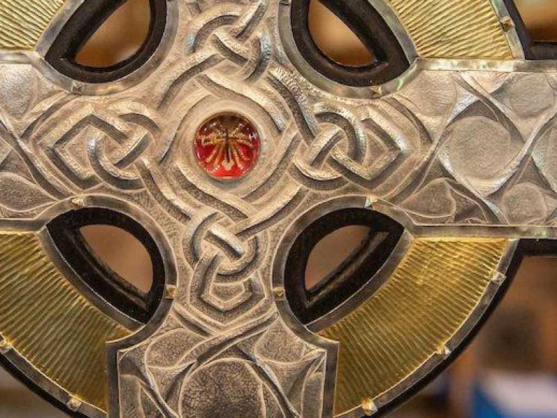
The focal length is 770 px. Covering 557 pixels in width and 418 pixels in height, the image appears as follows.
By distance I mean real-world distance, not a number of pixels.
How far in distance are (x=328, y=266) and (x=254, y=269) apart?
1781 millimetres

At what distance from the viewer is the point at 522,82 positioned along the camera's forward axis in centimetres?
81

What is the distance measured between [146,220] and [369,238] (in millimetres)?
244

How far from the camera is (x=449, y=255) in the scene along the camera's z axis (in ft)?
2.74

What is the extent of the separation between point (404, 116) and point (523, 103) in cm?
12

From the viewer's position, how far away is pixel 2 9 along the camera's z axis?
0.76 m

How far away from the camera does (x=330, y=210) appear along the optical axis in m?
0.81

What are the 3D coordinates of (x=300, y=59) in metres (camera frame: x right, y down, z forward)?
(0.02, -0.16, 0.79)

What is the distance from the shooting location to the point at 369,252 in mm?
850

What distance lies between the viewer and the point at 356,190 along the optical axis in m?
0.81

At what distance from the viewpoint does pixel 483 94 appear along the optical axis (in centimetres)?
81

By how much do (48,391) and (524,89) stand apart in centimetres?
59

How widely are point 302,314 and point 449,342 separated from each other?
0.15 metres

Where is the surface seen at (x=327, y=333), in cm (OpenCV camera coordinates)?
(5, 13, 84)

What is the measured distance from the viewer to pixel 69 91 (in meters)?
0.78

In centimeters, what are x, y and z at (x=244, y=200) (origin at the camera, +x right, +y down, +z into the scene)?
(-4, -1, 80)

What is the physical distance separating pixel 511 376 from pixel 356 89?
2003 mm

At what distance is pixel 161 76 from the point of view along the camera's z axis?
78 centimetres
